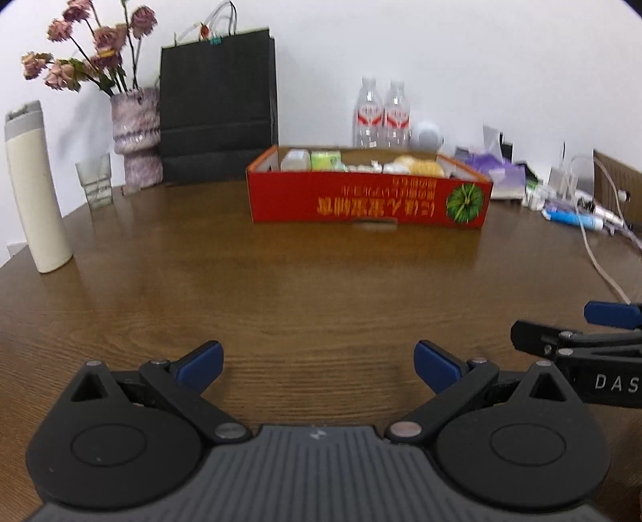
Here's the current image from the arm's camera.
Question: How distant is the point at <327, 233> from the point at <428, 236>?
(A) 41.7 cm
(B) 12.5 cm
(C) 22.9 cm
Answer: B

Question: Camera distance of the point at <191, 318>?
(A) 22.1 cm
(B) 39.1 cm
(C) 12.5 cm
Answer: A

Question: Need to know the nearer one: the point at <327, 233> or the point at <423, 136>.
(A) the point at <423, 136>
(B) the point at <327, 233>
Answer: B

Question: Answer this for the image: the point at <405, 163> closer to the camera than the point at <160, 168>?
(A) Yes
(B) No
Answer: A

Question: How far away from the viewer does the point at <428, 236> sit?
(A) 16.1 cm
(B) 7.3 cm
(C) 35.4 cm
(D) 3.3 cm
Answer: C

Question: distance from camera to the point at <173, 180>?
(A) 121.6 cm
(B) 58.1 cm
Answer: B

